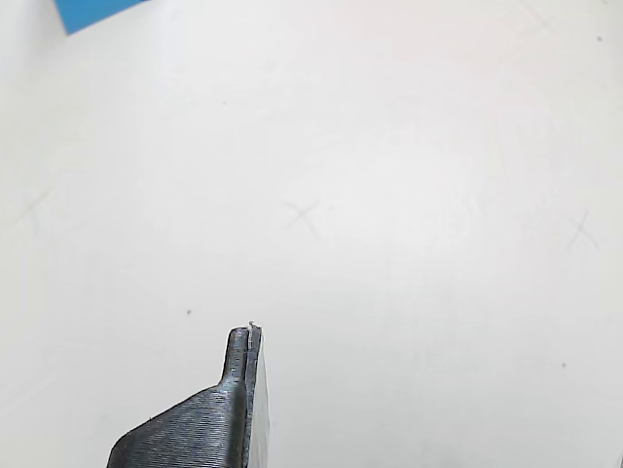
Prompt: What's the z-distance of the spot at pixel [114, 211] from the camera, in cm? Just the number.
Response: 23.6

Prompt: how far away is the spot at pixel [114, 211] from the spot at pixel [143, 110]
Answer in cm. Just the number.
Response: 4.4

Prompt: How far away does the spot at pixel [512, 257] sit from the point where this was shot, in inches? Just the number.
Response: 9.3

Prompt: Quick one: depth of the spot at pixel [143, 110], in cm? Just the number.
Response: 25.3

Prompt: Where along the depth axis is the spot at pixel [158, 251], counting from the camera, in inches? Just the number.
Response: 9.1

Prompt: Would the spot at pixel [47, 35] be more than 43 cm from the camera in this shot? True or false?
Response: false

